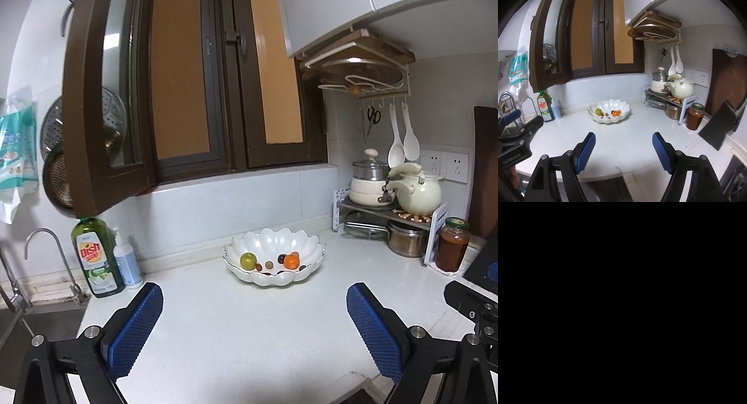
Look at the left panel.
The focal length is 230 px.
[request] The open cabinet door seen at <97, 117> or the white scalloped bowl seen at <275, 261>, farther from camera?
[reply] It would be the white scalloped bowl.
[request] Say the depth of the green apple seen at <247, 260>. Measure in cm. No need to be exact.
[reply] 60 centimetres.
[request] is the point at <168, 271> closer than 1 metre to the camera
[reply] yes
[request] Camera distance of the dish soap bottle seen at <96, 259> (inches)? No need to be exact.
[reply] About 19 inches.
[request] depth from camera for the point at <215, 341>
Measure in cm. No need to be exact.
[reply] About 37 centimetres.
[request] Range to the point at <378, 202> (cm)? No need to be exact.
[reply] 66 centimetres.
